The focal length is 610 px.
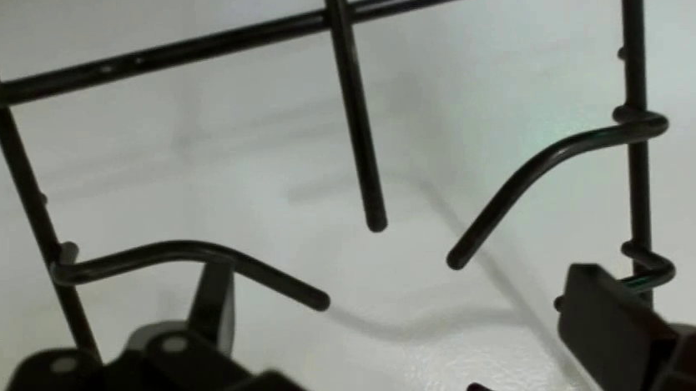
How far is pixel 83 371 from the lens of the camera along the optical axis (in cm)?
9.9

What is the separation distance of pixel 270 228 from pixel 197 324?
0.214 m

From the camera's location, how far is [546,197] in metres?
0.358

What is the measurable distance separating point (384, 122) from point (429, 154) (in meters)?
0.032

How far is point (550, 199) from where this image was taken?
1.175 ft

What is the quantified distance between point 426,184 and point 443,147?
0.025 meters

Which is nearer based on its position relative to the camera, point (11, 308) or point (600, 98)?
point (11, 308)

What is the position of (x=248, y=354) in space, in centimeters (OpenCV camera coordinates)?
(-5.3, 8.4, 31.5)

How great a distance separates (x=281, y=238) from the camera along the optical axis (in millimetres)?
335

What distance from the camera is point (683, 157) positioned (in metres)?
0.371

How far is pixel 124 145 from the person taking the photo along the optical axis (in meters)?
0.339

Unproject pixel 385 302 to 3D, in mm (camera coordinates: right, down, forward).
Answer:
(20, 58, 333)

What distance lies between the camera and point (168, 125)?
34.5cm

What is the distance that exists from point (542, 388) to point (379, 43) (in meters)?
0.213

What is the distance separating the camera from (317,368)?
12.49 inches

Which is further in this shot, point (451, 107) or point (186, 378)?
point (451, 107)
